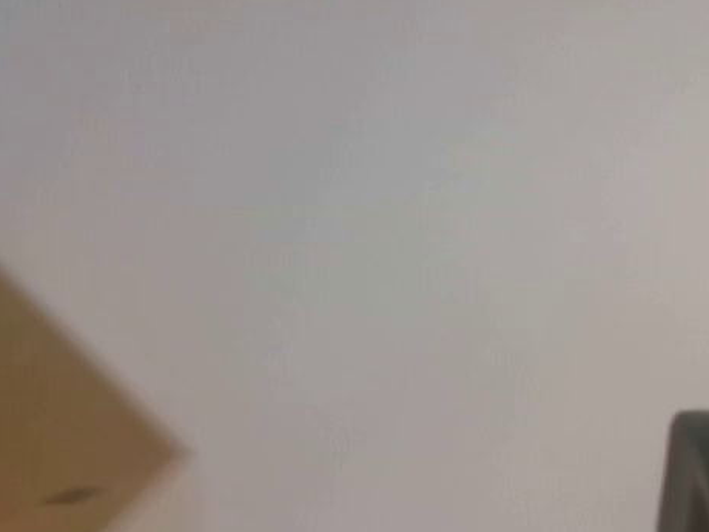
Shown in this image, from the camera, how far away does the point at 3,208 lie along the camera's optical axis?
0.630 metres

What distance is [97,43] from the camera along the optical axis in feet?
2.011

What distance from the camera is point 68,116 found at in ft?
2.025

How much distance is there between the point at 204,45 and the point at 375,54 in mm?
111

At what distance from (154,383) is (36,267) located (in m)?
0.111

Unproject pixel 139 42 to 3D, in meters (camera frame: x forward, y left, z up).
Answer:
(0.607, 0.137, 0.142)

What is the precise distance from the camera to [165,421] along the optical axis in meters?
0.607

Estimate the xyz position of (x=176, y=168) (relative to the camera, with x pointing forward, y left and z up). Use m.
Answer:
(0.600, 0.113, 0.062)

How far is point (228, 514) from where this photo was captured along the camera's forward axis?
0.608 m

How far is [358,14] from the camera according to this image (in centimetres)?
57.4

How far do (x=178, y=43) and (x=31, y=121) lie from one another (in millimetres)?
112

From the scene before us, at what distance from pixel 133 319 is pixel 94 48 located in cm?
17.6

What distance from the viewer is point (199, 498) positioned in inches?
24.20

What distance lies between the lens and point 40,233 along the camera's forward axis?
2.043 feet

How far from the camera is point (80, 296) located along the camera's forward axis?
0.618 m

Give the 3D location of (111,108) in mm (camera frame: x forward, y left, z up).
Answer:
(610, 156, 101)

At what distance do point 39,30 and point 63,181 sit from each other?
9.9 centimetres

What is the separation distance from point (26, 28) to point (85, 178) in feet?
0.346
